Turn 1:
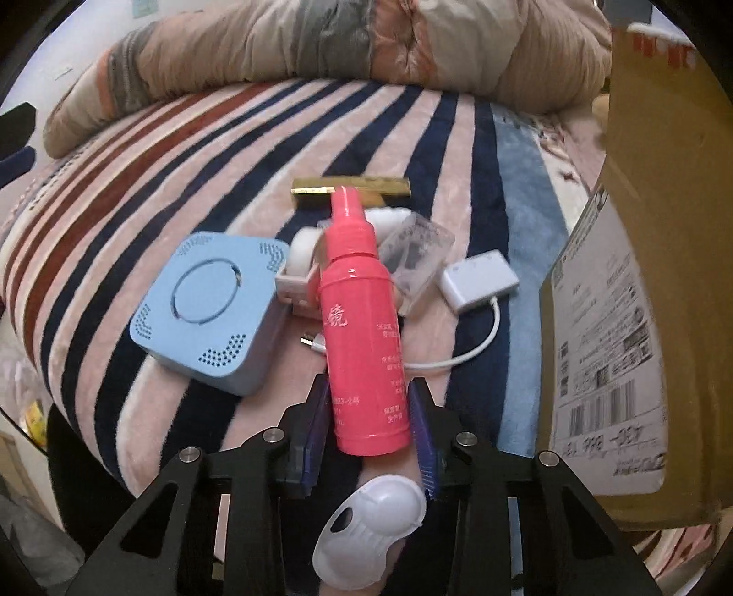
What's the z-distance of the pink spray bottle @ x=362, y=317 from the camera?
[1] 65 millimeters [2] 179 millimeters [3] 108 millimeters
3
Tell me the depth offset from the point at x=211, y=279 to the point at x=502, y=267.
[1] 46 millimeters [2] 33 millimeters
2
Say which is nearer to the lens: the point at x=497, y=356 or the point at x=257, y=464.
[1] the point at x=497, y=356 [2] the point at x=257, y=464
2
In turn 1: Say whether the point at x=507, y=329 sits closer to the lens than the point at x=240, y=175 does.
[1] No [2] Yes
2
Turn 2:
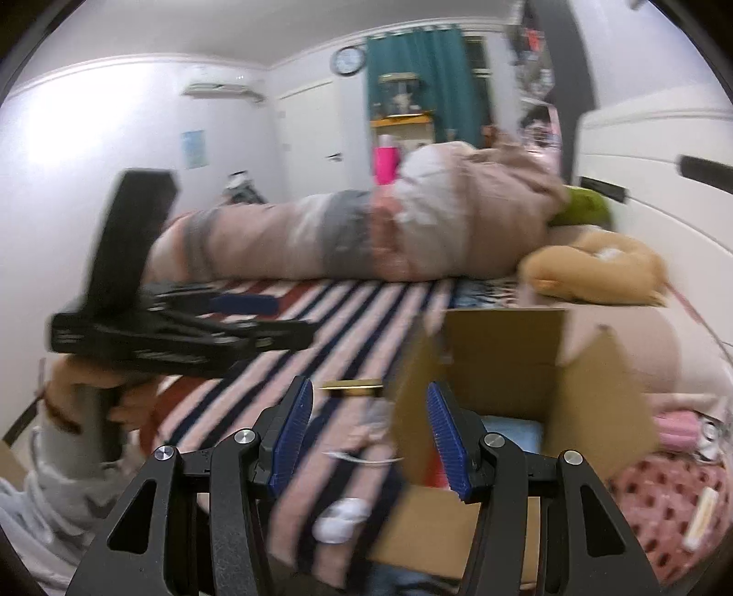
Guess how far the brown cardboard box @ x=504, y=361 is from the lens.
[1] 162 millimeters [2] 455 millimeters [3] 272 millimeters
3
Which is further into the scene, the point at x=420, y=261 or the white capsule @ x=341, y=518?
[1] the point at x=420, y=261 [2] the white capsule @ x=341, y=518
1
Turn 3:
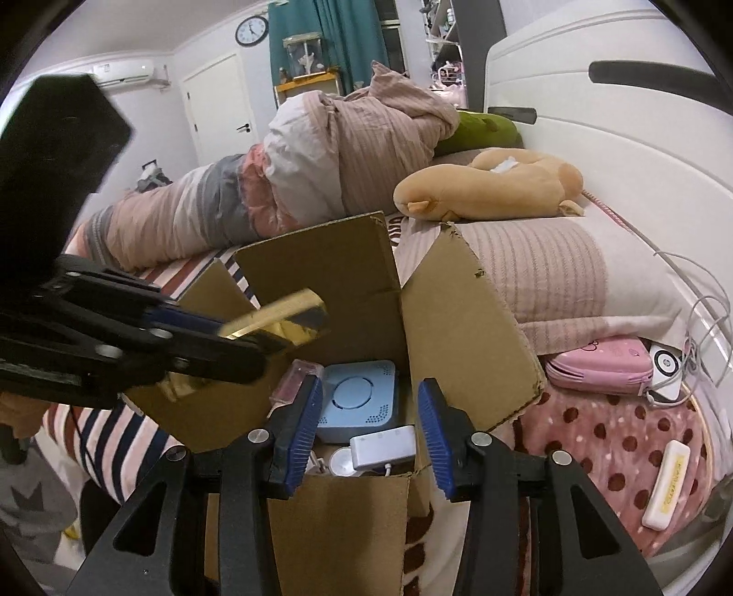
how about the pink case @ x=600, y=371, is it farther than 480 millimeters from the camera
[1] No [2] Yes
1
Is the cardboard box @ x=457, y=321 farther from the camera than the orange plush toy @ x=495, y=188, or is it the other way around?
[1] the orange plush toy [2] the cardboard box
1
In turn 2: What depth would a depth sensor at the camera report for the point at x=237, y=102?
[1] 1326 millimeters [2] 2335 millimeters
2
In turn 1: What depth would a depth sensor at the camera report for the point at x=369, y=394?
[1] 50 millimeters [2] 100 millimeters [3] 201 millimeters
2
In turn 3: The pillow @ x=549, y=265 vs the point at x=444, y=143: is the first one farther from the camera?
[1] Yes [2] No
2
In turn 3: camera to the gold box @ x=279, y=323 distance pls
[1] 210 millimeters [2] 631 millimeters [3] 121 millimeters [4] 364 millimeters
3
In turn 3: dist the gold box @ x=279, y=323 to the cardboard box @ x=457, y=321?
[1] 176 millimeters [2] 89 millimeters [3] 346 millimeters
2
